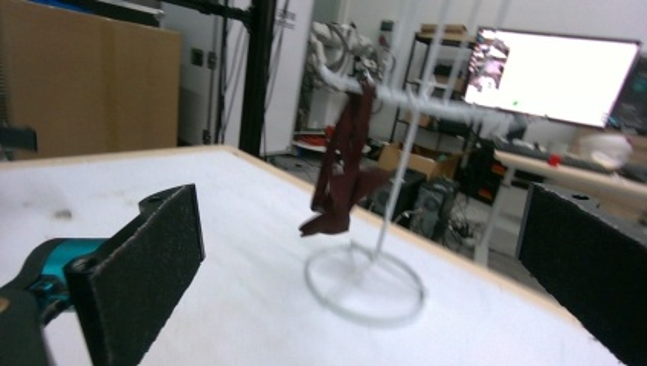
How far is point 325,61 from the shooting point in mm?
3132

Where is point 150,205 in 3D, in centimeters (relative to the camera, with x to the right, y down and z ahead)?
(-3.9, 0.5, 7.5)

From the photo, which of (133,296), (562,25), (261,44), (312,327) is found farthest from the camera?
(562,25)

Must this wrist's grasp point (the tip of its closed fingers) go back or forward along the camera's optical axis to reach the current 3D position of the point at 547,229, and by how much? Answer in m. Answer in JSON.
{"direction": "back", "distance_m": 0.028}

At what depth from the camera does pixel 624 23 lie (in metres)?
2.369

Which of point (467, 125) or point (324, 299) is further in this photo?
point (467, 125)

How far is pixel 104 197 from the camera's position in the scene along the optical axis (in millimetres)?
450

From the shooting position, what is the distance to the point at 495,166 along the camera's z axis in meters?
2.757

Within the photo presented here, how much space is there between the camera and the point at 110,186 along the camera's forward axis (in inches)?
19.08

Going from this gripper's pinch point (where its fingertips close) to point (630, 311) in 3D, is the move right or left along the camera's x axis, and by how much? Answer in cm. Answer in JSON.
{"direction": "right", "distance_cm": 5.1}

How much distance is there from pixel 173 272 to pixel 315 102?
137.98 inches

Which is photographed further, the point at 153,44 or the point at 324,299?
the point at 153,44

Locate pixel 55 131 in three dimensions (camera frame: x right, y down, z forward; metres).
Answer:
(-1.335, -0.252, 1.641)

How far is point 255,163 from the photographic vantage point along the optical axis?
745 mm

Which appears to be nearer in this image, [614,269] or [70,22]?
[614,269]

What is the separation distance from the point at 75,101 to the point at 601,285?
6.884ft

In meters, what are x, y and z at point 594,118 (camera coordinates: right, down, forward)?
(1.166, -0.277, 1.416)

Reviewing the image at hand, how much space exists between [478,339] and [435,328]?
4.1 cm

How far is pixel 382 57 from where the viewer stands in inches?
139.56

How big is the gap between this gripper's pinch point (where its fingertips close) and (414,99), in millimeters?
225

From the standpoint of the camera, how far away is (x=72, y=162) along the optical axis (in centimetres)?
54.3

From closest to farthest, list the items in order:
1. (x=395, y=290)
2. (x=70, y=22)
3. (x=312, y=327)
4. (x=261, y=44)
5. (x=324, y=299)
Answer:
(x=312, y=327) < (x=324, y=299) < (x=395, y=290) < (x=261, y=44) < (x=70, y=22)

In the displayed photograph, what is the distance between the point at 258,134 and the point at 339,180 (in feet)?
4.361

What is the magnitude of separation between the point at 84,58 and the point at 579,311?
2082mm

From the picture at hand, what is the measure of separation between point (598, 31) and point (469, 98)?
1.707 metres

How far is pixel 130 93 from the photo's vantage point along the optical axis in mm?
1831

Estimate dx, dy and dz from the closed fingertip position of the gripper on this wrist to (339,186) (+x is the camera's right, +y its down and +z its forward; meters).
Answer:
(0.007, -0.002, 0.207)
